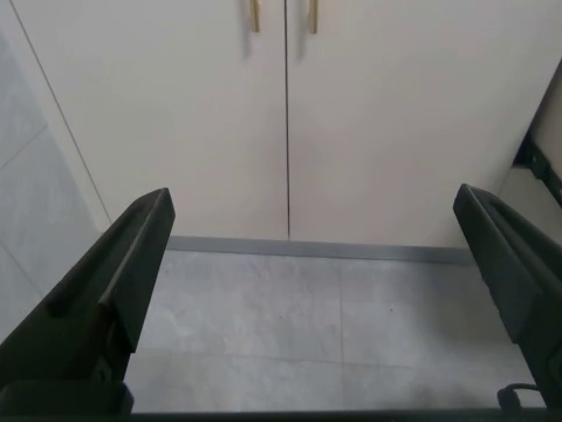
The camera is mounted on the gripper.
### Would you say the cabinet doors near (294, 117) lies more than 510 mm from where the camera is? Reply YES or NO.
YES

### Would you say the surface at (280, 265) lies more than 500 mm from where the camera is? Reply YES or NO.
YES

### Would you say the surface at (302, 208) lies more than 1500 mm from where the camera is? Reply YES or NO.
NO

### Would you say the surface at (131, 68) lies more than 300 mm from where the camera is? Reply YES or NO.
YES

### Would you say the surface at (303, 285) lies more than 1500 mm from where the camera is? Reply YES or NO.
NO

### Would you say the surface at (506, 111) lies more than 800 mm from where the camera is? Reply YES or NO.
NO

